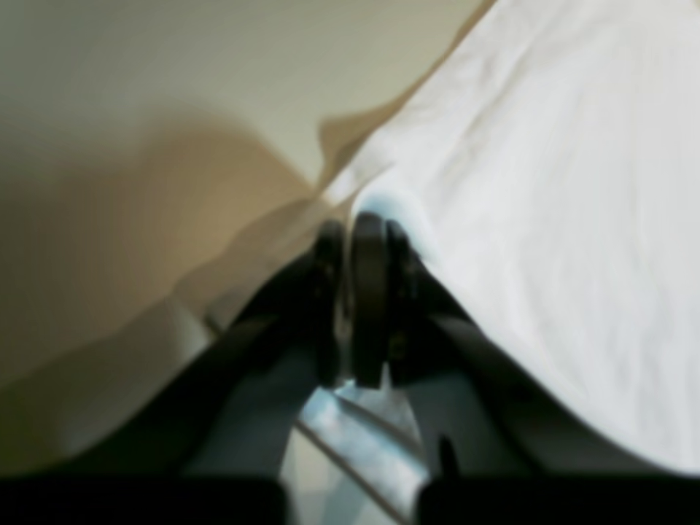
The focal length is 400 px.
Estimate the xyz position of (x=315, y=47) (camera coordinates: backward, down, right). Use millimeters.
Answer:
(-161, -87, -14)

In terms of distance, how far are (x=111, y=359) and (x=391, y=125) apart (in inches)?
5.04

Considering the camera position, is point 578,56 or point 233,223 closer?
point 233,223

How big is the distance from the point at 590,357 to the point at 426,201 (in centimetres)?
9.3

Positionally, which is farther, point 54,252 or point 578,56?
point 578,56

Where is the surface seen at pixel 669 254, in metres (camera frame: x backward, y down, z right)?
(-0.189, -0.004, 0.156)

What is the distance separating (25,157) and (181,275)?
2.30 inches

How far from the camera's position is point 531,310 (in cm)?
15.8

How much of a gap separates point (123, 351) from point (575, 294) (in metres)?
0.17

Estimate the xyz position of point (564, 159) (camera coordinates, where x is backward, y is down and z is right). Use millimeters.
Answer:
(-187, -49, 103)

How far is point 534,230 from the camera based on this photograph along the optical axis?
0.17 meters

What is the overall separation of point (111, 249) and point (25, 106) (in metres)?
0.05

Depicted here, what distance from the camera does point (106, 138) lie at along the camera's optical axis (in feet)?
0.42

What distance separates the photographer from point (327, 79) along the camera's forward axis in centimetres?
15.8

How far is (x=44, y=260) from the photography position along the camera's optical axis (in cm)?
11.6

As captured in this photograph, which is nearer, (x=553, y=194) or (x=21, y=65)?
(x=21, y=65)

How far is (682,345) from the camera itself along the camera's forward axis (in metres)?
0.17

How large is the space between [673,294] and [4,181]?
26.6 cm

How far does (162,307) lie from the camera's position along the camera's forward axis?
12.0 cm

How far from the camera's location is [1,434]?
103 mm

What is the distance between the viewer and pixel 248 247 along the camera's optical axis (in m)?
0.13
